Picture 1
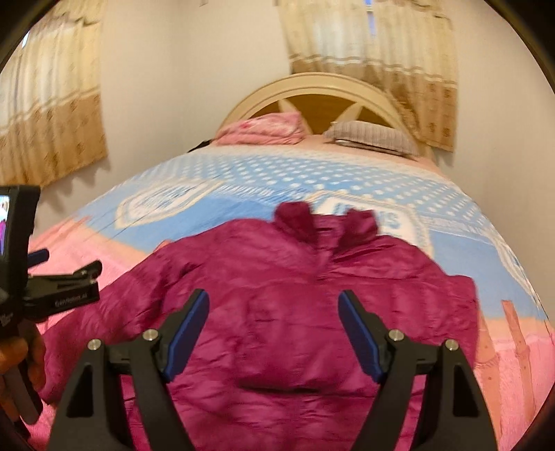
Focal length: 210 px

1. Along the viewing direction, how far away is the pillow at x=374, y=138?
1144 mm
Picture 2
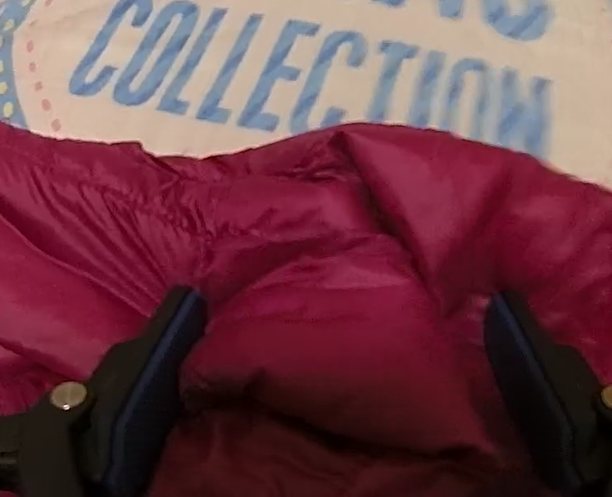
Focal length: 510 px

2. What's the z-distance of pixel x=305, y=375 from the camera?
89 mm
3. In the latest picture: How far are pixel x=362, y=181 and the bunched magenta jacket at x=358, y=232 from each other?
13 mm
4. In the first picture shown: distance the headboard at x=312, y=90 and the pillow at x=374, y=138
660 mm
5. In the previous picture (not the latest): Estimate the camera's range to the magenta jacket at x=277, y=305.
247 mm
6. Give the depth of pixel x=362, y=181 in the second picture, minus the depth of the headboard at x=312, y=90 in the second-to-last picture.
-1247 mm
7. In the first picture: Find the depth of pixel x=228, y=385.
163 mm
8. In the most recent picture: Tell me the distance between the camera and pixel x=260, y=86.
160 mm
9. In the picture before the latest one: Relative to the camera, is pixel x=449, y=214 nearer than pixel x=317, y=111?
yep
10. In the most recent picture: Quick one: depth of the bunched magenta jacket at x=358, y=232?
108 mm
